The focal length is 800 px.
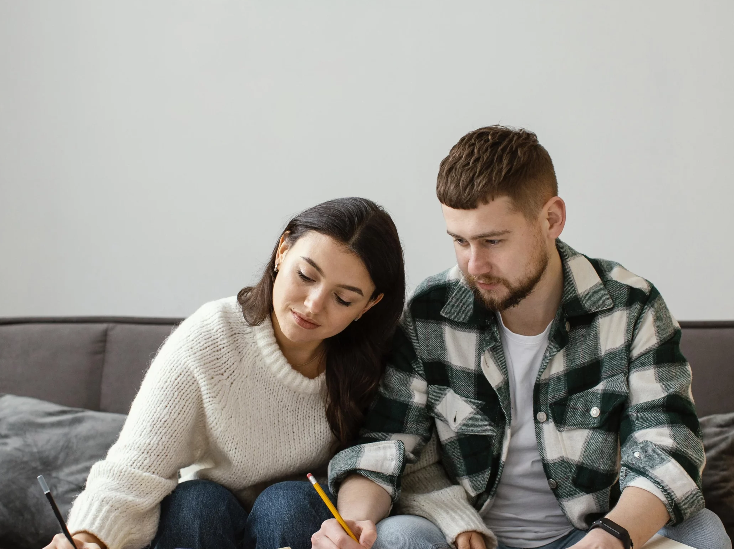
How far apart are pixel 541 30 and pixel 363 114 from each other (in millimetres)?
540

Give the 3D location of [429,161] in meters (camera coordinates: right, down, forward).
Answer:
(0.18, -0.32, 2.26)

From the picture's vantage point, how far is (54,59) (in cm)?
235

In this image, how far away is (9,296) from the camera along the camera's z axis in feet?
7.72

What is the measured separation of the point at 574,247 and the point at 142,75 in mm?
1336

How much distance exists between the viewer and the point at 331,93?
228 centimetres

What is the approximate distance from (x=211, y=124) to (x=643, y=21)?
1.24 m

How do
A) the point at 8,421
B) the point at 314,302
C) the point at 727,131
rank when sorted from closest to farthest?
the point at 314,302 → the point at 8,421 → the point at 727,131

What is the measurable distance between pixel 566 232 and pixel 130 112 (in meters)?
1.30

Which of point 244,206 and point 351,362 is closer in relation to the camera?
point 351,362

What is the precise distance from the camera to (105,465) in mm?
1239

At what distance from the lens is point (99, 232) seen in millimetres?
2329

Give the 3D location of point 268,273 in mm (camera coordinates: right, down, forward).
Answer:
(-186, -1, 1501)

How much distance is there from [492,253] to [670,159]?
102 centimetres

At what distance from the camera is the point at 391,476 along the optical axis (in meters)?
1.38

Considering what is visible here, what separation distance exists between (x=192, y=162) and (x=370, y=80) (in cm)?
56

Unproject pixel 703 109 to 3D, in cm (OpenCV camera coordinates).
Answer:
(91, -45, 220)

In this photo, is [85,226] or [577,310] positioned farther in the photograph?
[85,226]

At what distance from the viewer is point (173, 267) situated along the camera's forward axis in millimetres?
2301

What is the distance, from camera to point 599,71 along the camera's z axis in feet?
7.28

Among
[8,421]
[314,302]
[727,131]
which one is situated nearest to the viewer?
[314,302]

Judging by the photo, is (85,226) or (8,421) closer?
(8,421)

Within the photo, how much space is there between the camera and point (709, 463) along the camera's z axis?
1.69 meters
